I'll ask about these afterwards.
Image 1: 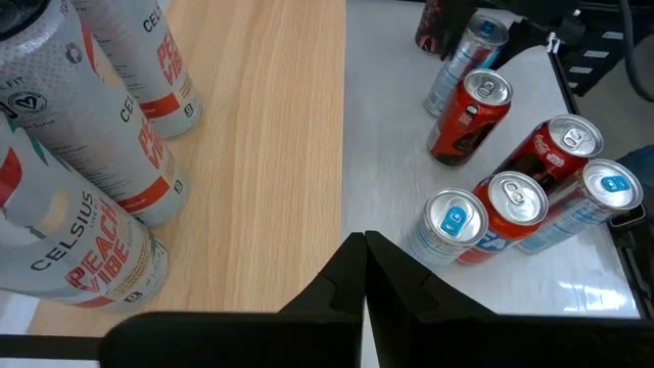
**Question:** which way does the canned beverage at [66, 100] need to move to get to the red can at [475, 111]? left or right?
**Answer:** right

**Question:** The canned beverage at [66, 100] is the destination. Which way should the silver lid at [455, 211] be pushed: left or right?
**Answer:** left

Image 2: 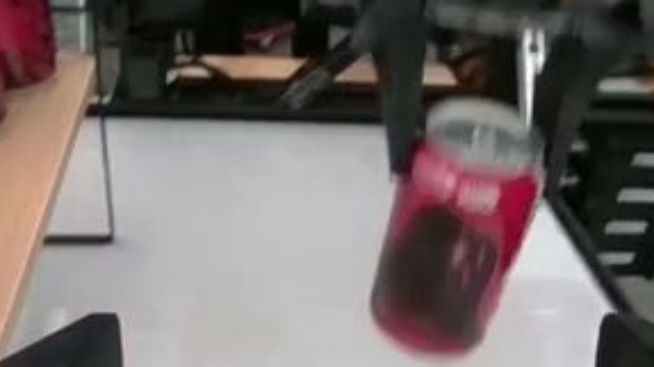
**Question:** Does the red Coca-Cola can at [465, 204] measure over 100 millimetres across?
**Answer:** No

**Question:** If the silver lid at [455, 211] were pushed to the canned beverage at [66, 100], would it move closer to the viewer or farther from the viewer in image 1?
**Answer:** closer

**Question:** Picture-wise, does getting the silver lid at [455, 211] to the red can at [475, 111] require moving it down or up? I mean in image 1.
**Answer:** up

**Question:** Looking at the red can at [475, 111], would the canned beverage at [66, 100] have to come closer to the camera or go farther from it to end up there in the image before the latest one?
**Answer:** farther

